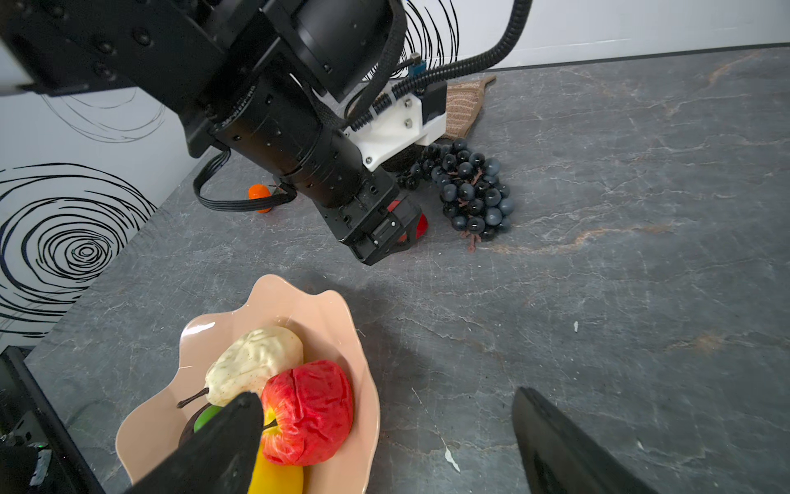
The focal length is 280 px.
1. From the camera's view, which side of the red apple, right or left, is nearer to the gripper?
right
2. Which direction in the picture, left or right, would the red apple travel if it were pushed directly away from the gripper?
left
